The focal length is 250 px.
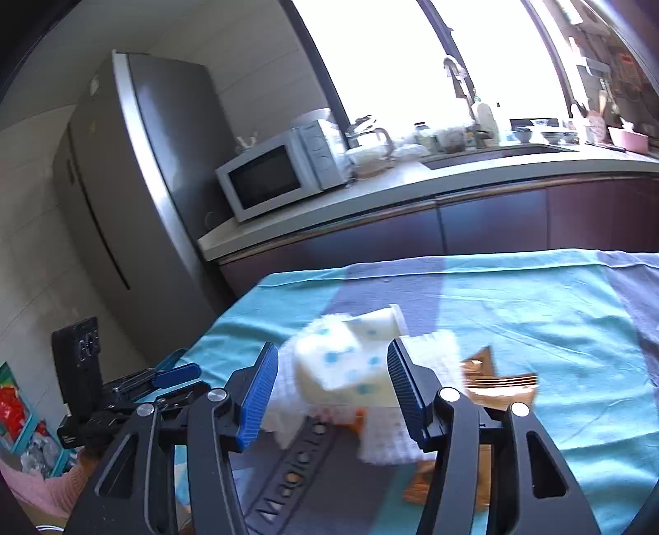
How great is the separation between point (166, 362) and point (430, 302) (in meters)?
0.617

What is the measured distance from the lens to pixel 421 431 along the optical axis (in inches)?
2.60

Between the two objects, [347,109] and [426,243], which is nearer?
[426,243]

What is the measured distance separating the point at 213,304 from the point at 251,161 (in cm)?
53.6

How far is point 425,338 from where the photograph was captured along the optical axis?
0.677 ft

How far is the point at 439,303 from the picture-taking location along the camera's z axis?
0.979 ft

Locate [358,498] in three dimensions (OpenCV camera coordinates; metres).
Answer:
(0.020, 0.161, 0.140)

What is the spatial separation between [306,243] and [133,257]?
0.728 m

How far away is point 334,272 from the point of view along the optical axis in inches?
17.95

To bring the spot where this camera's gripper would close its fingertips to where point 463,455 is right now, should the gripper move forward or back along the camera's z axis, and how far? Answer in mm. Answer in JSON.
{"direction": "back", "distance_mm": 81}

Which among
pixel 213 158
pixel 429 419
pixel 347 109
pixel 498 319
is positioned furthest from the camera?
pixel 347 109

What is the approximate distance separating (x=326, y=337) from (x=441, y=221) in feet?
1.771

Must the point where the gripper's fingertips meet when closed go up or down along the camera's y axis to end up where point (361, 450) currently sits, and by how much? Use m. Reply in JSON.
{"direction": "down", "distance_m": 0.078}

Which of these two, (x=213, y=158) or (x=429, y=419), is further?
(x=213, y=158)

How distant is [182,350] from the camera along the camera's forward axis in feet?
1.787

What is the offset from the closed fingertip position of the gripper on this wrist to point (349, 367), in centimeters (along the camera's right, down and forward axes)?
(1.1, 1.8, 3.2)

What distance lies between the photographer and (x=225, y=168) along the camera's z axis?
32.95 inches

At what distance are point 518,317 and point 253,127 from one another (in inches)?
51.75

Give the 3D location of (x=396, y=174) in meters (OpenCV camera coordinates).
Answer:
(0.212, -0.361, 0.749)

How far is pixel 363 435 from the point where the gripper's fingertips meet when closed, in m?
0.081

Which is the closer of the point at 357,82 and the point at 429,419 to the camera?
the point at 429,419

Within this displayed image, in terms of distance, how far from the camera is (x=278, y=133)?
1056mm

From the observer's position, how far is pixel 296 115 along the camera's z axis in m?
0.999

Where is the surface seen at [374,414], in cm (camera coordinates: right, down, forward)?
(3.1, 9.4, 16.6)

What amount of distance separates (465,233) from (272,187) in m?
0.657

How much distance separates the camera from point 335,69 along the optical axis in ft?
3.043

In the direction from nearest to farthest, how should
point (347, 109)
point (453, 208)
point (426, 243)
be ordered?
point (453, 208)
point (426, 243)
point (347, 109)
